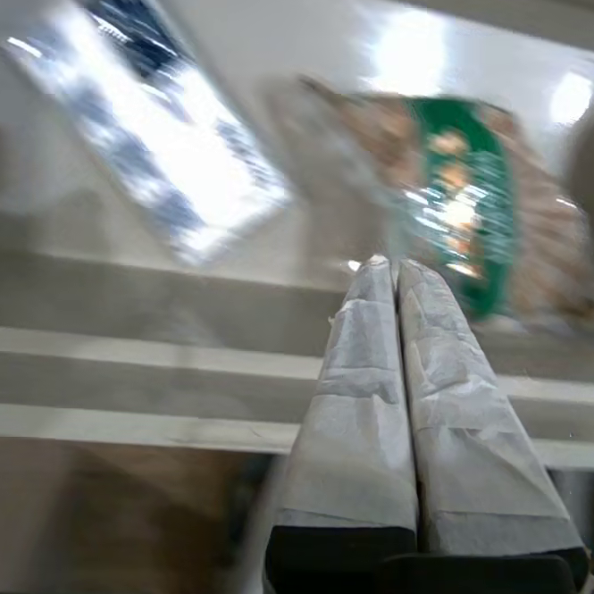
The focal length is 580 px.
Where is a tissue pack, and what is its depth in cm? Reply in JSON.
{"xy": [154, 158], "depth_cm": 41.3}
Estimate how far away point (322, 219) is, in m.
0.48
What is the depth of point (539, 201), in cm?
46.8
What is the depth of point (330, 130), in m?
0.40
